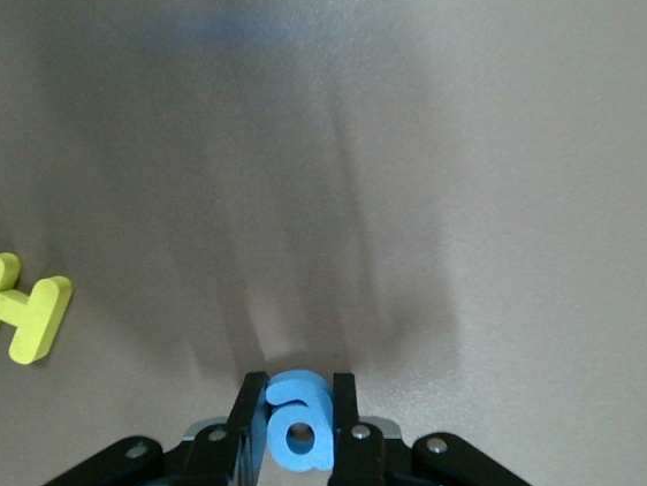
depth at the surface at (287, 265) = 15.9 cm
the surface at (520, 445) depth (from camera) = 16.2 cm
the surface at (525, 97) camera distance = 15.2 cm
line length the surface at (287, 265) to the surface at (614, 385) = 12.6 cm
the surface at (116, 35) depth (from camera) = 15.4 cm
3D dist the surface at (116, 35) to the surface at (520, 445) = 20.6 cm
